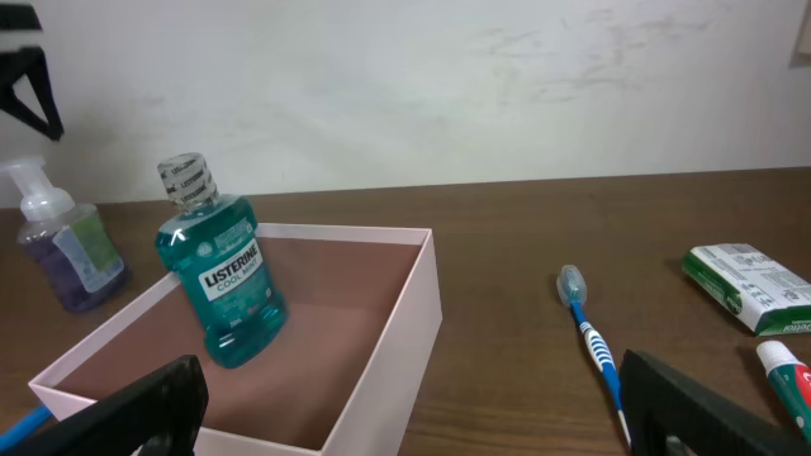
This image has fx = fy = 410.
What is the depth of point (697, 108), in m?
0.52
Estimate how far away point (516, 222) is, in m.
0.50
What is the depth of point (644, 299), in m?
0.35
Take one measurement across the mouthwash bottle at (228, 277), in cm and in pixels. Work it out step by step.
Physical span ~ 17.3 cm
Opposite edges: (169, 159), (264, 348)
Span in the image = sqrt((264 - 169)**2 + (348 - 159)**2) = 212 px
